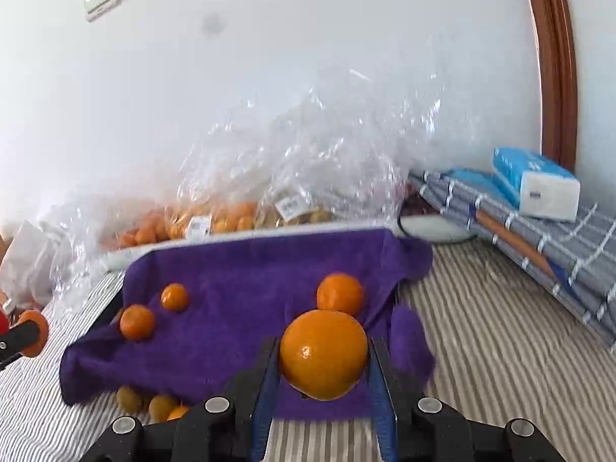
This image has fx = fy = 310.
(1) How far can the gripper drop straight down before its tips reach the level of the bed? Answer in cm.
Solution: The fingertips are 10.4 centimetres off the bed.
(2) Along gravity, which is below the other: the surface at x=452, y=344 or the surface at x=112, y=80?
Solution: The one that's lower is the surface at x=452, y=344.
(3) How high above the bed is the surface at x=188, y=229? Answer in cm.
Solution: The surface at x=188, y=229 is 2.6 centimetres above the bed.
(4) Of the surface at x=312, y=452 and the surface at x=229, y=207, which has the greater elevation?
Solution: The one that's higher is the surface at x=229, y=207.
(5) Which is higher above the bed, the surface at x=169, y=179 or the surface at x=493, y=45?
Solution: Of the surface at x=169, y=179 and the surface at x=493, y=45, the surface at x=493, y=45 is higher.
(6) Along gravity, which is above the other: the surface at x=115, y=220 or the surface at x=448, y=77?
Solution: Of the surface at x=115, y=220 and the surface at x=448, y=77, the surface at x=448, y=77 is higher.
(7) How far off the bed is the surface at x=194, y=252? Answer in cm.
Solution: Relative to the bed, the height of the surface at x=194, y=252 is 3.2 centimetres.
